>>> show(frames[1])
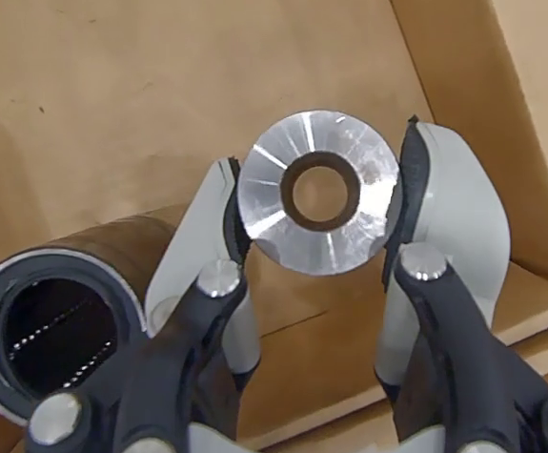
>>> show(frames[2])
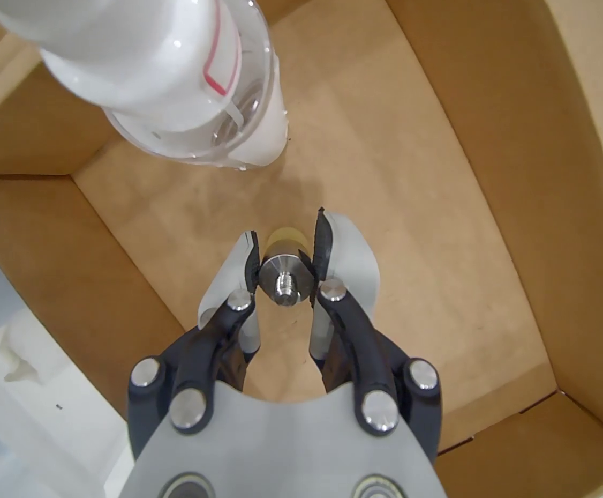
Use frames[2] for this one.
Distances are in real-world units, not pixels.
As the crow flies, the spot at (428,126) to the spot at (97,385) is 206 mm.
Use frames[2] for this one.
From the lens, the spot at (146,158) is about 142 mm away.
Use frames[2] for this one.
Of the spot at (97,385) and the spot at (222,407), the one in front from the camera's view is the spot at (222,407).
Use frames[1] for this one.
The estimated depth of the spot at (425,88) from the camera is 180 mm.
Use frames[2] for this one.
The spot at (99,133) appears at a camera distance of 125 mm.
